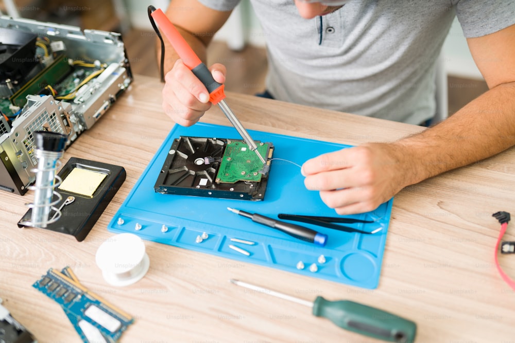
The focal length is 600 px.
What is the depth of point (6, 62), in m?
0.844
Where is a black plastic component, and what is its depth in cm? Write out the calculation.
Location: (85, 204)
Edge pixels: (56, 231), (114, 165)
Span in the image = sqrt((114 - 56)^2 + (231 - 165)^2) = 88 px
Actual span ≈ 11.3 cm
Distance = focal length * actual span / span in the image = 600 * 11.3 / 88 = 77.0 cm
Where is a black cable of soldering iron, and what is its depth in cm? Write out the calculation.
Location: (157, 32)
Edge pixels: (151, 4), (163, 82)
Span in the image = sqrt((163 - 151)^2 + (82 - 4)^2) = 79 px
Actual span ≈ 10.9 cm
Distance = focal length * actual span / span in the image = 600 * 10.9 / 79 = 82.8 cm
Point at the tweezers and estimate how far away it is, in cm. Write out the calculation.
Location: (328, 222)
Edge pixels: (277, 215), (382, 229)
Span in the image = sqrt((382 - 277)^2 + (229 - 215)^2) = 106 px
Actual span ≈ 13.3 cm
Distance = focal length * actual span / span in the image = 600 * 13.3 / 106 = 75.3 cm
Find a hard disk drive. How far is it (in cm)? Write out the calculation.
Location: (215, 169)
Edge pixels: (161, 168), (268, 169)
Span in the image = sqrt((268 - 161)^2 + (169 - 168)^2) = 107 px
Actual span ≈ 14.4 cm
Distance = focal length * actual span / span in the image = 600 * 14.4 / 107 = 80.7 cm
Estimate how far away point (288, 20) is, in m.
0.983
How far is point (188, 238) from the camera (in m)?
0.753
